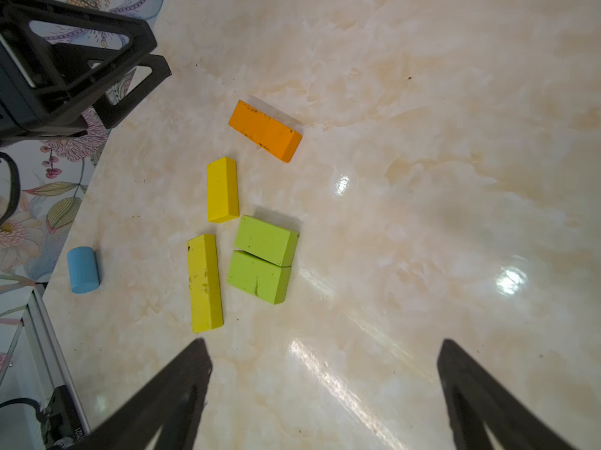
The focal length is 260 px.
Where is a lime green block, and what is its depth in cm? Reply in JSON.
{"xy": [255, 276], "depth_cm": 22.9}
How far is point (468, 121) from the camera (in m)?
0.183
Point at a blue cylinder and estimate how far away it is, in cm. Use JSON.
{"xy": [80, 257], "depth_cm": 36.7}
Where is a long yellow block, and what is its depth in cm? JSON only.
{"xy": [222, 169], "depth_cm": 26.9}
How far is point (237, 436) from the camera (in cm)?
22.9
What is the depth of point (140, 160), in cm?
37.3
